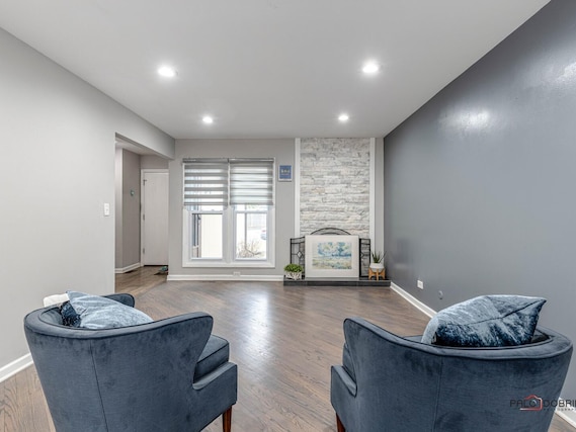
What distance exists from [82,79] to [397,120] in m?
3.97

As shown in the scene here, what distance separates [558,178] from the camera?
6.24 ft

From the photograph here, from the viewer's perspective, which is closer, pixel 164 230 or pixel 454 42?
pixel 454 42

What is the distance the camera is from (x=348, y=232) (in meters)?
5.55

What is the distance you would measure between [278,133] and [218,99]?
66.2 inches

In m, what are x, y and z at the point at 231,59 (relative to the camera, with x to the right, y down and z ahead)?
(-0.50, -1.38, 2.67)

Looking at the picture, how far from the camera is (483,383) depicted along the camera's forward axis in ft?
3.11

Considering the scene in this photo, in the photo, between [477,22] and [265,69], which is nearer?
[477,22]

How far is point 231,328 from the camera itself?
319 centimetres

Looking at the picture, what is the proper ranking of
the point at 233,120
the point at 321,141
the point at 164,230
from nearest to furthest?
1. the point at 233,120
2. the point at 321,141
3. the point at 164,230

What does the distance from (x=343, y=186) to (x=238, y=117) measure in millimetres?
2282

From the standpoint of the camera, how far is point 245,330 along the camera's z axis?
124 inches

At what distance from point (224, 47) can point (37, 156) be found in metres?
1.80

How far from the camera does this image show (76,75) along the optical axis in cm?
298

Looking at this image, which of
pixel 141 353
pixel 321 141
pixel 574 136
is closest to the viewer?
pixel 141 353

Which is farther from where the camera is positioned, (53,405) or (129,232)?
(129,232)

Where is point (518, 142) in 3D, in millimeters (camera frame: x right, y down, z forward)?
(1666, -534, 2229)

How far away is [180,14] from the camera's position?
2.06m

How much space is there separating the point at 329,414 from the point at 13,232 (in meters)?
2.60

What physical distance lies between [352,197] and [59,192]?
170 inches

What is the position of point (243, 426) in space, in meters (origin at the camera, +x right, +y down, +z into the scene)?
(-0.25, 1.18, 1.71)

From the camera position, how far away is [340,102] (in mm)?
3721

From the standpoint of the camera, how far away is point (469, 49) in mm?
2531
